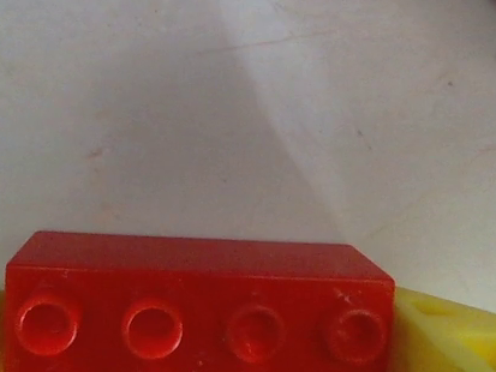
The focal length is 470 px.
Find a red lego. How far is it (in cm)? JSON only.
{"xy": [132, 329], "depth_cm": 7.4}
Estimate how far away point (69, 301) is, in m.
0.073
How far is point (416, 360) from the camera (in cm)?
7.1
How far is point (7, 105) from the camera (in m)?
0.090
